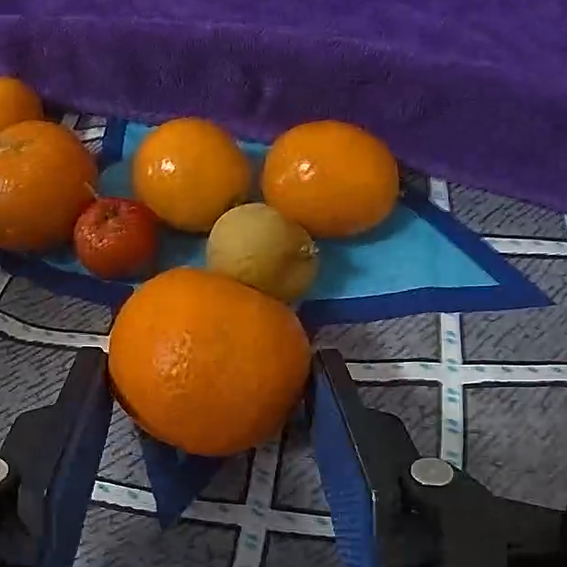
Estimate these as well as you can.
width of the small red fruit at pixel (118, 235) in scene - 23 mm.
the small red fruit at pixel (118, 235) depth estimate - 147 mm.
